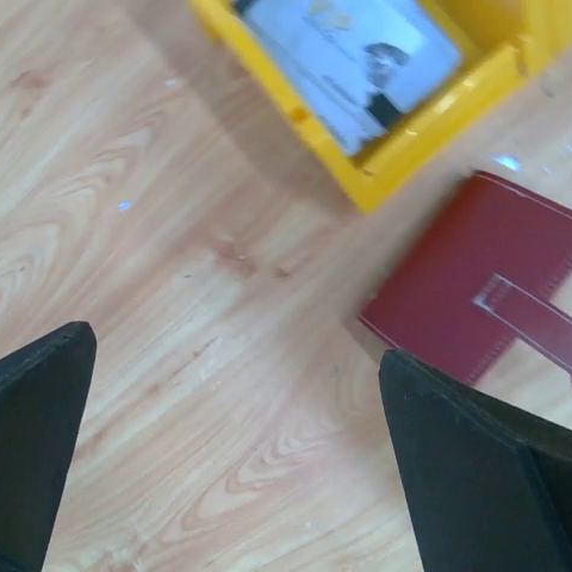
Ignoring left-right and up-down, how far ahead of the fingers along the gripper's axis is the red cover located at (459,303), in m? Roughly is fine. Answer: about 0.08 meters
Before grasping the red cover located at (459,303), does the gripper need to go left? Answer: no
